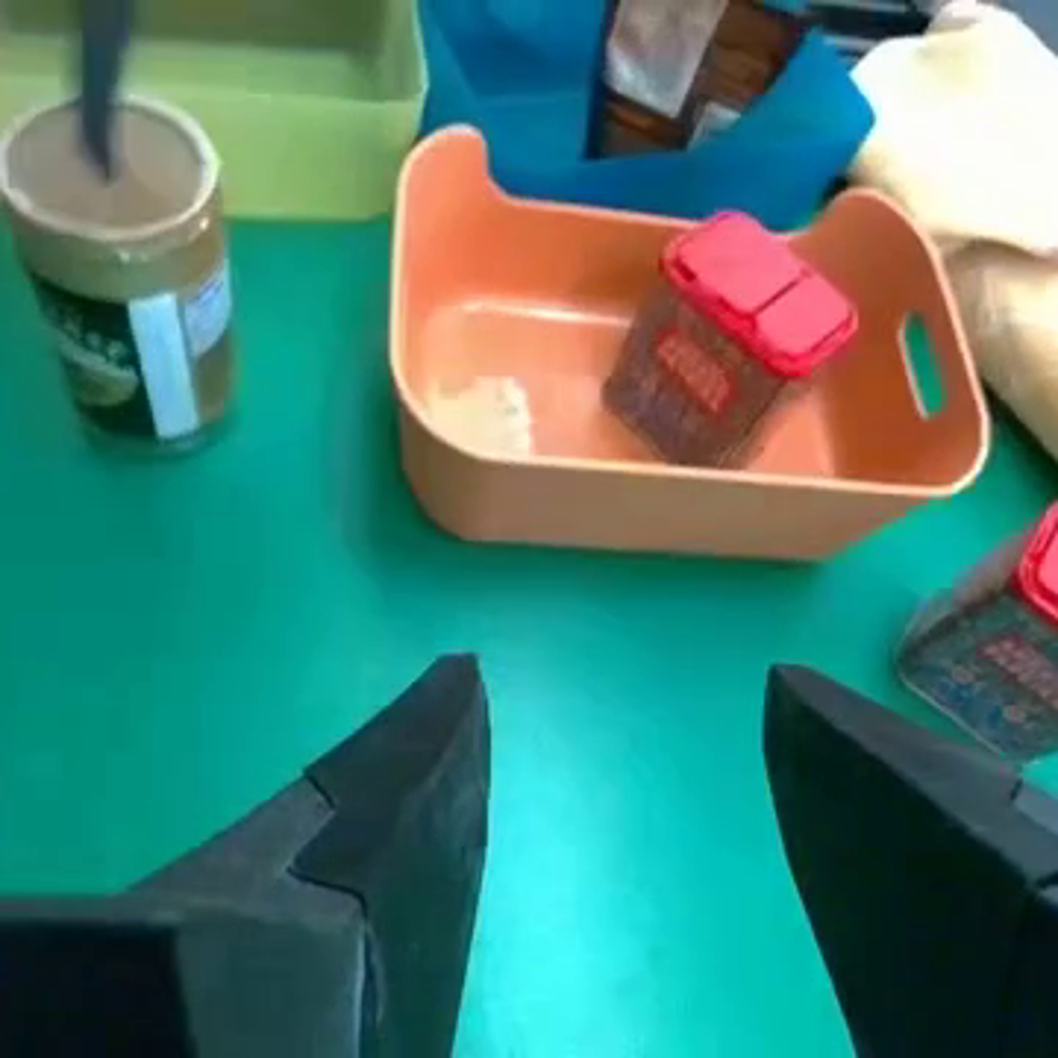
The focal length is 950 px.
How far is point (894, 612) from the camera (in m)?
0.379
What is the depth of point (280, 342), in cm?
38.0
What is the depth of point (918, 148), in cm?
45.0
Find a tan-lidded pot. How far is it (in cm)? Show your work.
Location: (121, 239)
Endpoints: (33, 284), (229, 265)
Span in the image = √((229 - 33)² + (284 - 265)²) = 197 px
Physical span ≈ 5.4 cm
Depth = focal length × physical span / span in the image = 950 × 5.4 / 197 = 26.0 cm
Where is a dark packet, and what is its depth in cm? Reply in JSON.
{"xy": [695, 54], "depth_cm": 40.3}
